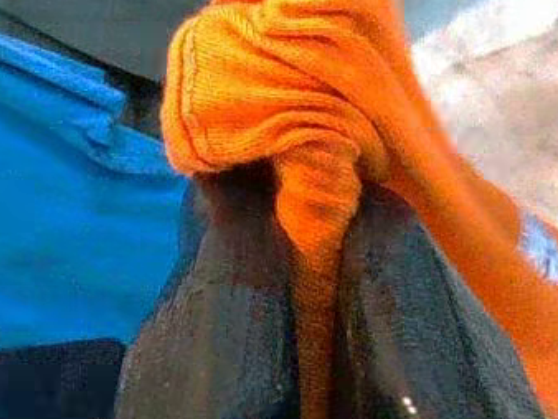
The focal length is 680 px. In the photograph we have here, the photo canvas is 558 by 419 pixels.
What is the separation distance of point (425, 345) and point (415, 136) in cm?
3.3

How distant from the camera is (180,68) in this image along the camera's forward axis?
0.283ft

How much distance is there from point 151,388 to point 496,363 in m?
0.033

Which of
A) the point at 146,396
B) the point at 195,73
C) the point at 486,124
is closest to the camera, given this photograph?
the point at 146,396

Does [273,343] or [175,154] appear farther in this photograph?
[175,154]

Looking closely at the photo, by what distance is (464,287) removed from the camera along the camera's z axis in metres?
0.072

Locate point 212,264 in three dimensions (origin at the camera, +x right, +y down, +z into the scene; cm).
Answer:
(-0.7, 0.6, 7.0)

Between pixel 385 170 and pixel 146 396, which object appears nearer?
pixel 146 396

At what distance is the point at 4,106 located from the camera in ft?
2.206

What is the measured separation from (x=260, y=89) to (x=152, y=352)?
3.3 centimetres

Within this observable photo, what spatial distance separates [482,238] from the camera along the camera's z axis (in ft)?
0.365

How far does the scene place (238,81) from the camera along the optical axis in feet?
0.264

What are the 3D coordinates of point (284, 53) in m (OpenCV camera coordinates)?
(0.001, -0.019, 0.078)

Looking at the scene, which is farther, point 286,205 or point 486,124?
point 486,124

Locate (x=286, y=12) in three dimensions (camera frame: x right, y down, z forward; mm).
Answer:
(1, -24, 80)

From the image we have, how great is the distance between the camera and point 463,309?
0.068 metres

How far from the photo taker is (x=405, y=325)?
0.213ft

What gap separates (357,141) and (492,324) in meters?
0.026

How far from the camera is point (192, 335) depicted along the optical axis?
0.064 metres

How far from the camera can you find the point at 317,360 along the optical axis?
7.8cm

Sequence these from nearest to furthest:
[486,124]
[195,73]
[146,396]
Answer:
[146,396] → [195,73] → [486,124]

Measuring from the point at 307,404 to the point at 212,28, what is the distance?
47mm
